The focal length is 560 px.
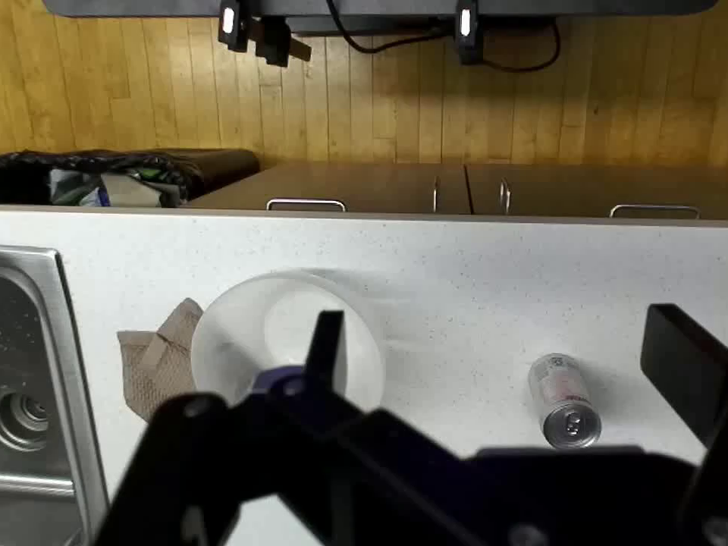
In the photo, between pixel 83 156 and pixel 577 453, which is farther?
pixel 83 156

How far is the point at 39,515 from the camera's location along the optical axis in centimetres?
84.8

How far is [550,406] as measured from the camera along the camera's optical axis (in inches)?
20.98

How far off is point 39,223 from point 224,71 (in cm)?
90.9

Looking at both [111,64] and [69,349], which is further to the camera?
[111,64]

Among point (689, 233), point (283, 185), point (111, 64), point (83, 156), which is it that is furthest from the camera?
point (111, 64)

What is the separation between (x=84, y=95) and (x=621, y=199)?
4.478 ft

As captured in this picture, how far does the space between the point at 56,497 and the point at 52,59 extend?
1142 mm

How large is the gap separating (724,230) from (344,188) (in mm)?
567

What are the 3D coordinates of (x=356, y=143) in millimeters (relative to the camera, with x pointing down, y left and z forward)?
(-331, 17, 1429)

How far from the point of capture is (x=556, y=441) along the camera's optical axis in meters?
0.517

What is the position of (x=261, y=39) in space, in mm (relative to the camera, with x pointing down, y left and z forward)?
(-228, 100, 551)

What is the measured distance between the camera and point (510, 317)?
1.967 feet

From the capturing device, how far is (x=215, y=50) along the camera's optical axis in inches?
55.69

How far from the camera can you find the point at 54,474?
0.877 metres

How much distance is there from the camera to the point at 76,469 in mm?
729

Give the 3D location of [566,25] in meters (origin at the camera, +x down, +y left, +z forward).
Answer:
(-0.571, -0.466, 1.265)

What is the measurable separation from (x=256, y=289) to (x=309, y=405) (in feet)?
1.612

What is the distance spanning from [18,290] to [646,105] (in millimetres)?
1299

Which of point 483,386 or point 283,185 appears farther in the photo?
point 283,185

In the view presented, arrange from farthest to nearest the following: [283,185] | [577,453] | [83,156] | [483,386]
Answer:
1. [83,156]
2. [283,185]
3. [483,386]
4. [577,453]

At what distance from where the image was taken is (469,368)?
62.4 centimetres

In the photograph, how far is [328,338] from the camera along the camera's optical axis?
13.9 cm
